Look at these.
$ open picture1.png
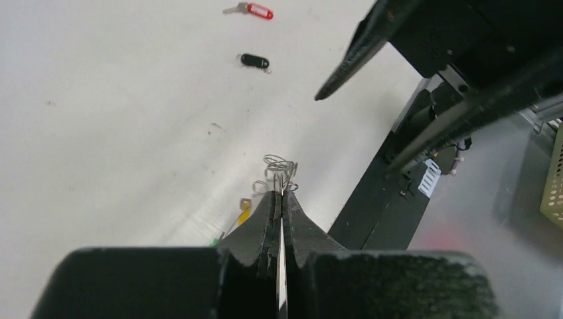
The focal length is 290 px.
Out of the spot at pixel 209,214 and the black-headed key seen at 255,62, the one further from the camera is the black-headed key seen at 255,62.
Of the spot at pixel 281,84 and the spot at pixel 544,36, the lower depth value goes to the spot at pixel 544,36.
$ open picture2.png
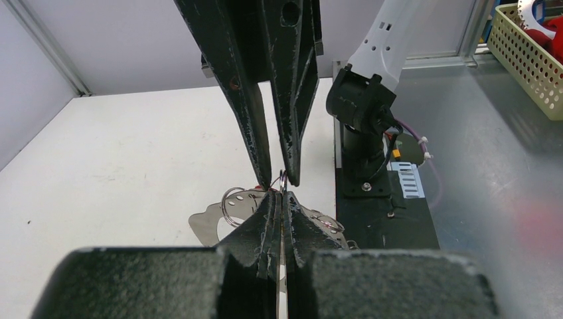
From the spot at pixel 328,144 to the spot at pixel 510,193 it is 292 mm.
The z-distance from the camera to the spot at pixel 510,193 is 422 mm.
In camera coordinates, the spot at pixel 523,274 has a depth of 341 mm.
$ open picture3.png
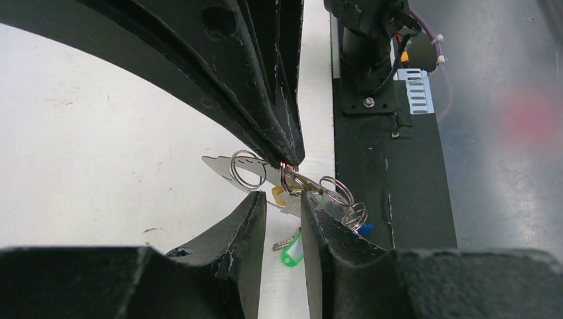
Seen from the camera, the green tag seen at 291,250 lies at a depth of 313 mm.
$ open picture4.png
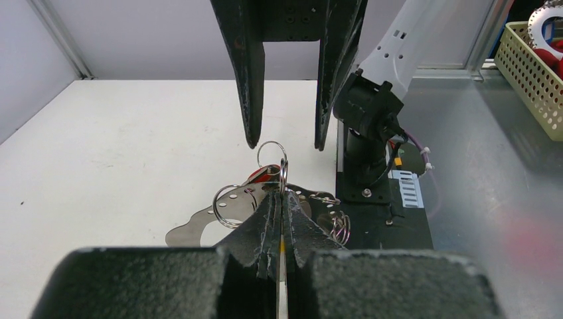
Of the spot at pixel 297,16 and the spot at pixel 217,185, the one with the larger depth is the spot at pixel 217,185.
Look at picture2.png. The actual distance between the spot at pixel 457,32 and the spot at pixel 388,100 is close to 417 mm.
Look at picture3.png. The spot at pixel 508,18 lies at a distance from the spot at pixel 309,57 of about 306 mm.
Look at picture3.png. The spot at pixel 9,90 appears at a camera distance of 405 mm.
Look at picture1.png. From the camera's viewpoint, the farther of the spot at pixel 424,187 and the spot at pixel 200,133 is the spot at pixel 424,187.
